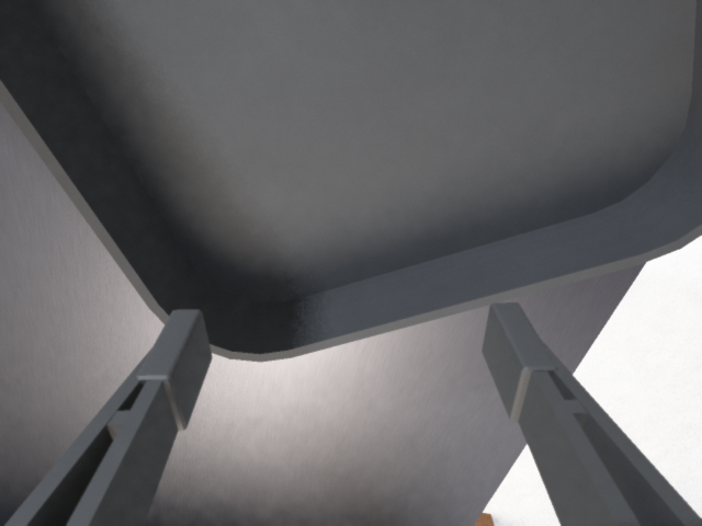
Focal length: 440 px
is the camera less than 10 cm away from the surface at 280,105
=> no
What's the z-distance of the surface at 226,46 from the camera in centimeters?
=> 19.5 cm
Depth to the surface at 29,287, please. Give it in centimeters.
=> 26.4 cm
Estimate, in the real 3D scene, the distance from the surface at 226,46 to the surface at 29,287. Give it in centimeters.
=> 19.1 cm
The surface at 43,19 is how far from the camera in centimeters?
=> 19.0 cm
Report the depth value at the surface at 101,246. Give it in centimeters.
=> 25.0 cm
Camera distance of the surface at 621,69 in centimeters?
=> 20.1 cm
